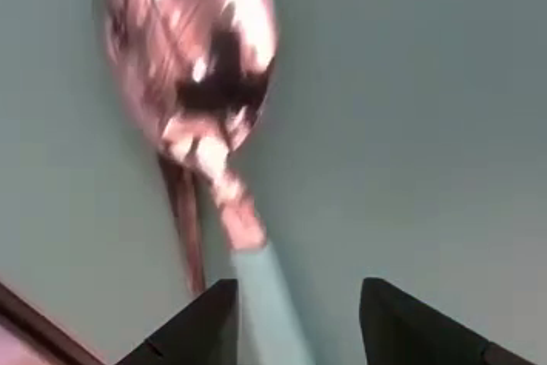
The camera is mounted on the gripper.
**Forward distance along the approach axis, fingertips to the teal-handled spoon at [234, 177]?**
17 millimeters.

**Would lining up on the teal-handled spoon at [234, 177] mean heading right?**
Nope.

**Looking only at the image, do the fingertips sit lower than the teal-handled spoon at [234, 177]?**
Yep.

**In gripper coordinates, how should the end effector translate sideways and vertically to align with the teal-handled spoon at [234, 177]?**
18 millimeters left, 25 millimeters up.

